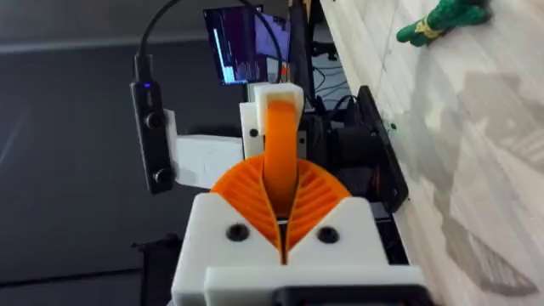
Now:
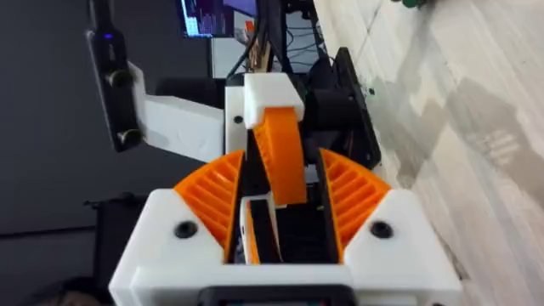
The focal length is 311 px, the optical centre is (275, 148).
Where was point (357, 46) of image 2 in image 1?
[376, 83]
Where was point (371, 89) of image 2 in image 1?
[392, 124]
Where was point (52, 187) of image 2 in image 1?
[104, 230]
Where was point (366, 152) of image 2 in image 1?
[393, 187]
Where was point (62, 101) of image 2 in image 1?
[115, 150]
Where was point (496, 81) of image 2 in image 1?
[506, 111]
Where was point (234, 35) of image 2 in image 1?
[267, 79]
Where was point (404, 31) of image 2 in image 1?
[416, 67]
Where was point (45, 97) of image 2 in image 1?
[101, 147]
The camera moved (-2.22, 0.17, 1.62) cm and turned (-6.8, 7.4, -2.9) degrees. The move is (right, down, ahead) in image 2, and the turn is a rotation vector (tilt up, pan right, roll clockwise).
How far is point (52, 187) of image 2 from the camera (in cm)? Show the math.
Match in image 1: (104, 230)
Lens distortion: small
Corrected for the turn = (104, 230) rotated by (6.8, -7.4, 2.9) degrees = (49, 187)
Shift in x = 49 - 52 = -3 px, too small to triangulate
Depth by eye ≈ 147.8 cm
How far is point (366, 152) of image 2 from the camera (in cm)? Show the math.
Match in image 1: (393, 187)
Lens distortion: small
Corrected for the turn = (393, 187) rotated by (6.8, -7.4, 2.9) degrees = (347, 154)
Shift in x = 347 - 366 = -19 px
Pixels from centre = 347 - 275 = 72 px
Depth = (focal length × move right - pixels from centre × move ahead) / shift = (311 × (-2.22) - 72 × 1.62) / (-19) = (-690.42 - 116.64) / (-19) = -807.06 / (-19) = 42.5 cm
